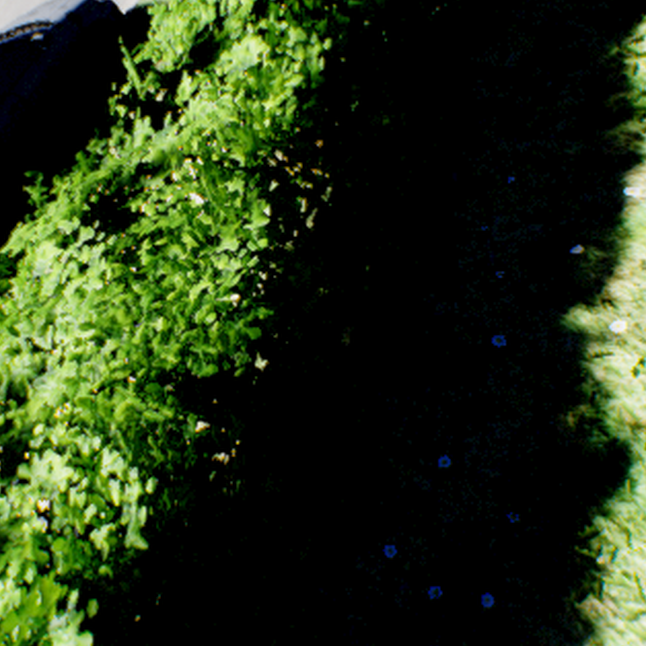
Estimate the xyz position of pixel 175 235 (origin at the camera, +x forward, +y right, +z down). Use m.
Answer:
(2.79, -0.66, -0.39)

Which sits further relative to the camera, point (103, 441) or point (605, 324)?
point (605, 324)

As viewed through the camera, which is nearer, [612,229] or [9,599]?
[9,599]

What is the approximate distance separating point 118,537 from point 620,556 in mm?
2353

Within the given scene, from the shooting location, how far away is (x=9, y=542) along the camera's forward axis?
7.53 ft

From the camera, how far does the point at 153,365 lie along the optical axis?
269 cm

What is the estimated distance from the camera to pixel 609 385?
385cm

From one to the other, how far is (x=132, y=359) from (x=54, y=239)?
0.79 meters

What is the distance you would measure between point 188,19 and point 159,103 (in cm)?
68

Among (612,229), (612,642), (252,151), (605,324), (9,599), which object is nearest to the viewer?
(9,599)

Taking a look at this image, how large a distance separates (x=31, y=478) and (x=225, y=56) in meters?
2.32

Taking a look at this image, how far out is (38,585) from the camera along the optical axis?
2.03 meters

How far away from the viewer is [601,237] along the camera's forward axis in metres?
4.31

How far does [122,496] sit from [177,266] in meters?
0.96

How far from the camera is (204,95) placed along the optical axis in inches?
131

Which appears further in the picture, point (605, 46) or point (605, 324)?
point (605, 46)

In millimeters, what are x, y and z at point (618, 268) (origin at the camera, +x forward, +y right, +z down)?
(4172, 1640, -350)

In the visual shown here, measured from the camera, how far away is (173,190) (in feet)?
10.1

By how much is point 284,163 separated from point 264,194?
23 cm

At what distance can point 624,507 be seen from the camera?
3.54 metres

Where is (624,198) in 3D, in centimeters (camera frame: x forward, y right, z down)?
(439, 178, -80)

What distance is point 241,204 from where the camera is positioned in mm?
2900

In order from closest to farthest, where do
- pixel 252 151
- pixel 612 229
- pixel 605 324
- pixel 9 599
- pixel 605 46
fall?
pixel 9 599 < pixel 252 151 < pixel 605 324 < pixel 612 229 < pixel 605 46
